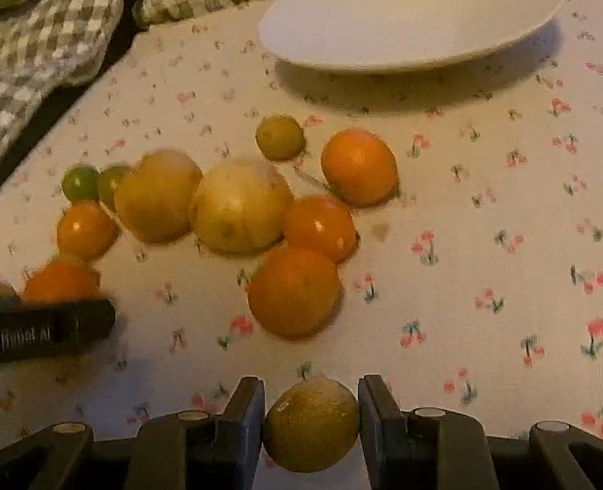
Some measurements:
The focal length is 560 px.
Operator: Using depth, how far is the point at (20,280) from the point at (29,180)?
(A) 12.1 cm
(B) 5.7 cm
Robot: (A) 12.1 cm
Operator: Using depth, how far is the point at (583,138) from the point at (370,108)?
(A) 21.5 cm
(B) 13.2 cm
Robot: (B) 13.2 cm
Operator: Using depth, how far is the point at (402,135) from the point at (507,102)?
(A) 4.0 cm
(B) 2.4 cm
(C) 6.8 cm
Robot: (C) 6.8 cm
Operator: Report the depth value at the point at (370,108).
(A) 34.3 cm
(B) 8.5 cm
(C) 17.0 cm
(D) 4.2 cm
Robot: (A) 34.3 cm
